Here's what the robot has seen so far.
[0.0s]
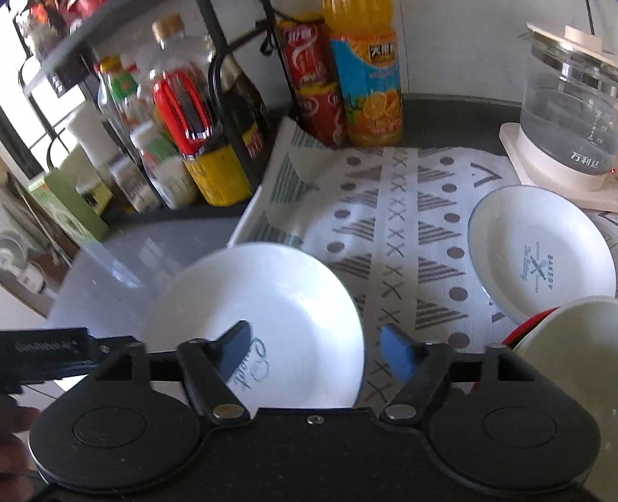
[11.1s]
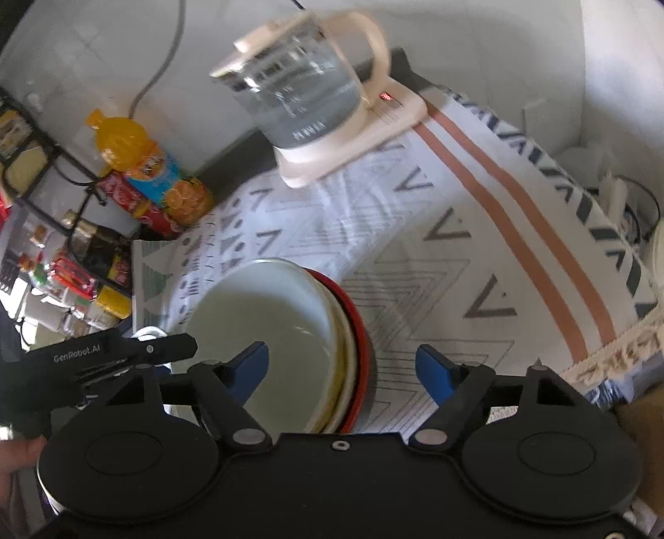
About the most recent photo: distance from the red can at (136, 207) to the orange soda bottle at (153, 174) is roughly 9.4 cm
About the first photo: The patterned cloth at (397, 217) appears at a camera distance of 29.6 cm.
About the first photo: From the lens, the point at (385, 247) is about 27.7 cm away.
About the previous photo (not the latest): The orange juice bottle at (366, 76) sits 28.7 cm from the camera.
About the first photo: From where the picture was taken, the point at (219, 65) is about 21.3 cm away.
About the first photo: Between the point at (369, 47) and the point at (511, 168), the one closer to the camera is the point at (369, 47).
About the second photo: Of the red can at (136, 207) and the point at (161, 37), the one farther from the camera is the red can at (136, 207).
